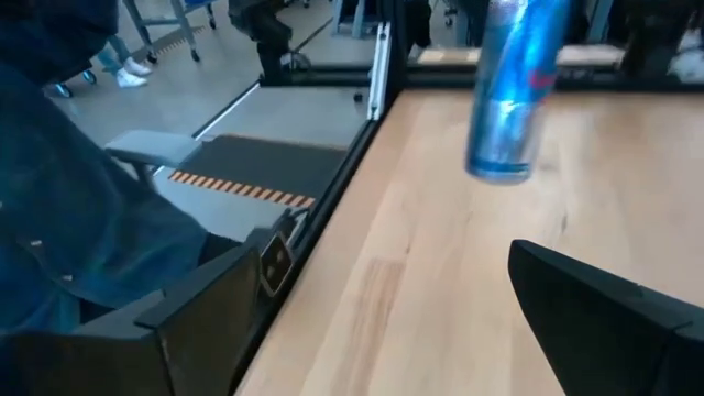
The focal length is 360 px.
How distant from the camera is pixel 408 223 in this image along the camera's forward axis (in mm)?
377

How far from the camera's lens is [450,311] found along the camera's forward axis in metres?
0.293

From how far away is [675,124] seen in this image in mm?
437

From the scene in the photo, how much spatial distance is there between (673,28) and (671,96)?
0.294ft

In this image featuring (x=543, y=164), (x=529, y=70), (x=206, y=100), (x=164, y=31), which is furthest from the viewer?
(x=164, y=31)

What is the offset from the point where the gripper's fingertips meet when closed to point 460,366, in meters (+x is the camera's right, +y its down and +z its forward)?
(0.069, 0.105, 0.150)

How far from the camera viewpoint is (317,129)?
7.406 feet

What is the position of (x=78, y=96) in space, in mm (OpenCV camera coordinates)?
(-2663, -980, 3465)

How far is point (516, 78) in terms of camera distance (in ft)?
0.818

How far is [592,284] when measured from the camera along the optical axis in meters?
0.075

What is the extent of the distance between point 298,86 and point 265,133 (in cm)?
169.6

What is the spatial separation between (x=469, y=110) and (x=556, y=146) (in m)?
0.142

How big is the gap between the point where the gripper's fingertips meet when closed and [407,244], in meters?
0.252

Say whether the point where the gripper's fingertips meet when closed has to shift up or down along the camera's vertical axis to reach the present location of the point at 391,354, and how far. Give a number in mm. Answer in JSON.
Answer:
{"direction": "down", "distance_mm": 103}

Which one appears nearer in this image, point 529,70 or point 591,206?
point 529,70

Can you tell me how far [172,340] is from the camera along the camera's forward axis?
0.061 metres

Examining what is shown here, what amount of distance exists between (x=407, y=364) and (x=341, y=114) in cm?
219.4

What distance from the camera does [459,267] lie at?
1.068 feet

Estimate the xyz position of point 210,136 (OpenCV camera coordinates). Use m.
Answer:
(-0.944, -0.401, 2.401)

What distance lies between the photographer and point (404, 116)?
1.831 feet

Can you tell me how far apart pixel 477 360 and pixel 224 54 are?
165.57 inches

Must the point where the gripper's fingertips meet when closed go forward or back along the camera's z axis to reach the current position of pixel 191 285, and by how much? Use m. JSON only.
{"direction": "back", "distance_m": 0.033}

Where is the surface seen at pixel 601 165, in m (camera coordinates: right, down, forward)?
(0.283, -0.035, 0.402)

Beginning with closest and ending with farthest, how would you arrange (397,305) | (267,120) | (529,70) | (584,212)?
(529,70) < (397,305) < (584,212) < (267,120)

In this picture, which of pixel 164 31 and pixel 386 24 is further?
pixel 164 31

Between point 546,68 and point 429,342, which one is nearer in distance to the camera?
point 546,68

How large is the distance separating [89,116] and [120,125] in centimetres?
51.6
